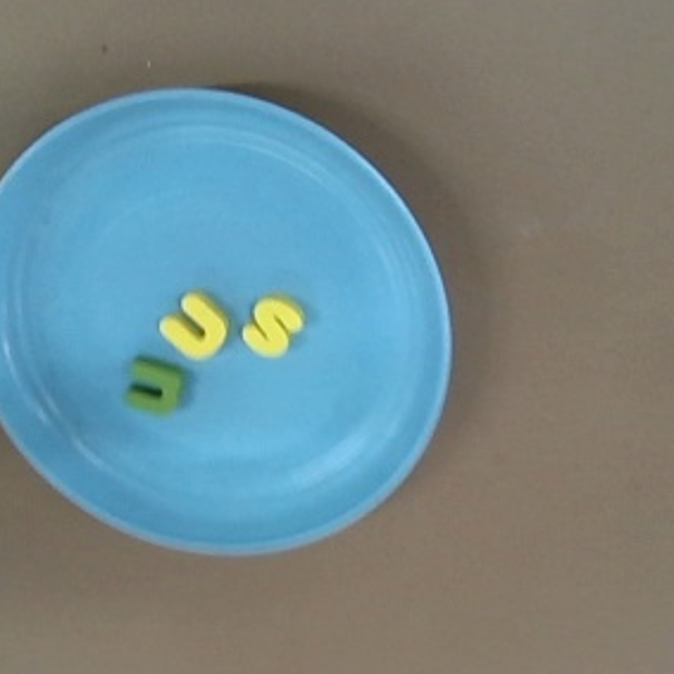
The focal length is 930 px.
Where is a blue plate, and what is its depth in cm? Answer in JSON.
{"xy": [158, 196], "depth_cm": 36.4}
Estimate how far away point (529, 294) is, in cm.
36.9
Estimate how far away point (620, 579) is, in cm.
42.6
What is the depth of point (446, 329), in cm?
35.3
